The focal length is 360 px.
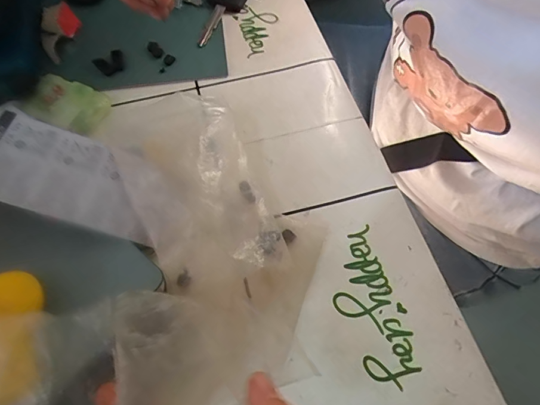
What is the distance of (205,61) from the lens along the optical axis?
26.9 cm

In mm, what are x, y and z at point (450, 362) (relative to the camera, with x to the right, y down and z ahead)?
(86, 77, 186)

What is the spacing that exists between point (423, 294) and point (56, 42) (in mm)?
308

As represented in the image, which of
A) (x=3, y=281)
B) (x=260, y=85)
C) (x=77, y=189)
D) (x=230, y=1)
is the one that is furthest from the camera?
(x=230, y=1)

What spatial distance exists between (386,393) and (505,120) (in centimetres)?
15.5

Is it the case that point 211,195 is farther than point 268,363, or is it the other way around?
point 211,195

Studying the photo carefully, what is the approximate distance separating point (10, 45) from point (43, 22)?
34 millimetres

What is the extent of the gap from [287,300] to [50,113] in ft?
0.631

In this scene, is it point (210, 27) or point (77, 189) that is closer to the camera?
point (77, 189)

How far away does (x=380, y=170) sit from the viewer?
23.0cm

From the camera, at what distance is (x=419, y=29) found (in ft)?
0.733

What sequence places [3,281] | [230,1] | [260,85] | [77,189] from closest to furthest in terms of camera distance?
1. [3,281]
2. [77,189]
3. [260,85]
4. [230,1]

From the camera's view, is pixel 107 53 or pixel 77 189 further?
pixel 107 53

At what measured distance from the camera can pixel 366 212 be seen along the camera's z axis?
219mm

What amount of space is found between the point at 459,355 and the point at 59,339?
0.186 meters

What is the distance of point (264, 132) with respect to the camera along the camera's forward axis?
24.2 centimetres

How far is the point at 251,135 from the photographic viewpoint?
0.241 m

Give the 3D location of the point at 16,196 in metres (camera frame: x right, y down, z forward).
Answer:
(-0.130, -0.003, 0.176)

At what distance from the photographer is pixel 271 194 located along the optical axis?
0.220 meters

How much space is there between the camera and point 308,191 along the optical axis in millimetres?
224

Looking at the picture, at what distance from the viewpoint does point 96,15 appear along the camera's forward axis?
0.942 feet

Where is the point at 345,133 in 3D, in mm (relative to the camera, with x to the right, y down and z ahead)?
(49, -45, 243)

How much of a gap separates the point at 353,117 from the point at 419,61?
0.178ft
